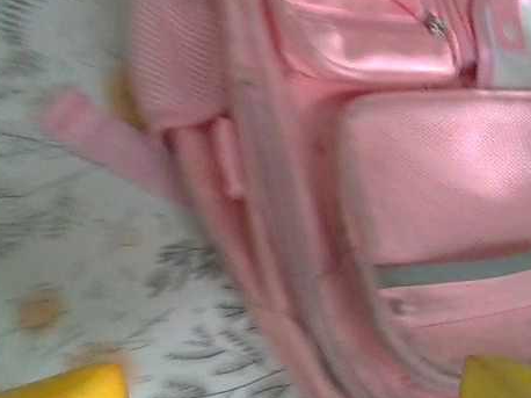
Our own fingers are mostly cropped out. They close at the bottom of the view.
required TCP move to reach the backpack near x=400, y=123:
Right 5.4 cm, then up 1.7 cm, then forward 14.8 cm
